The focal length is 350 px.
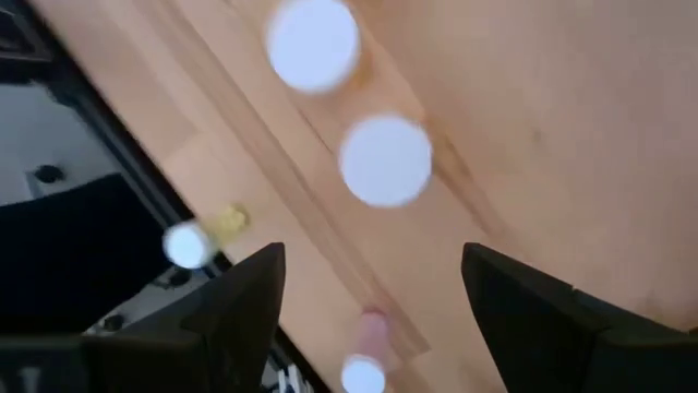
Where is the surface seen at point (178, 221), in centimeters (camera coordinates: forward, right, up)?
(28.1, -13.5, -2.0)

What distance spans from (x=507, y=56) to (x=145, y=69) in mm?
249

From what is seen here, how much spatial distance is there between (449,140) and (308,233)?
12.0 cm

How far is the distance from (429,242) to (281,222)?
10.8cm

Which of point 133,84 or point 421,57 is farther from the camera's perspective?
point 133,84

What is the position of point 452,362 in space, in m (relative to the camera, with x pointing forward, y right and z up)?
(0.266, 0.078, -0.125)

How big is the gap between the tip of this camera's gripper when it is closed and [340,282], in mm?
166

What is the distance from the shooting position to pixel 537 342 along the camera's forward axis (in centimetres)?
7.3

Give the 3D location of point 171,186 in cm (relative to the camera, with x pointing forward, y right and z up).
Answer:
(27.9, -14.0, 0.8)

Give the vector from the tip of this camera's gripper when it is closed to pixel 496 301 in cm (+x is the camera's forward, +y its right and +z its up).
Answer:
(-2.2, 2.6, -0.8)

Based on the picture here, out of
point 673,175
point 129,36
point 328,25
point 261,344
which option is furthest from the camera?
point 129,36

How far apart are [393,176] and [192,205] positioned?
0.179 meters

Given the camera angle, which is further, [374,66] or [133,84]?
[133,84]

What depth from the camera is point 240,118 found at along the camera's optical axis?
0.829 feet

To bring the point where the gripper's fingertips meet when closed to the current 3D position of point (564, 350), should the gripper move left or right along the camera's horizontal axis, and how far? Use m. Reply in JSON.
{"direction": "right", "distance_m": 0.030}

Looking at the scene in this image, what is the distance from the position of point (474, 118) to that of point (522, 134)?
0.101 ft

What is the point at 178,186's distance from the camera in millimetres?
277

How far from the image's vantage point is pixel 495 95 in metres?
0.217

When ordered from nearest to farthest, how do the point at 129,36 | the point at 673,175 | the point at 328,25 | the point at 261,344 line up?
1. the point at 261,344
2. the point at 328,25
3. the point at 673,175
4. the point at 129,36

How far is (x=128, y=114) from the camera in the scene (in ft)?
0.888

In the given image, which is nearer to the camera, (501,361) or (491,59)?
(501,361)

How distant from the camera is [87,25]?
0.261 meters

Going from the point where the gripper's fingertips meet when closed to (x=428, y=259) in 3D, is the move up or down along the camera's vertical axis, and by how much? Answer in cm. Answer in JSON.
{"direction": "down", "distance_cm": 2.6}

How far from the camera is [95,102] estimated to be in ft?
0.895

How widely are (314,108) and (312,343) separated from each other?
0.604ft

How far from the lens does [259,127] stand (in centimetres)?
25.2

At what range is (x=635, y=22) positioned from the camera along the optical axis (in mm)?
194
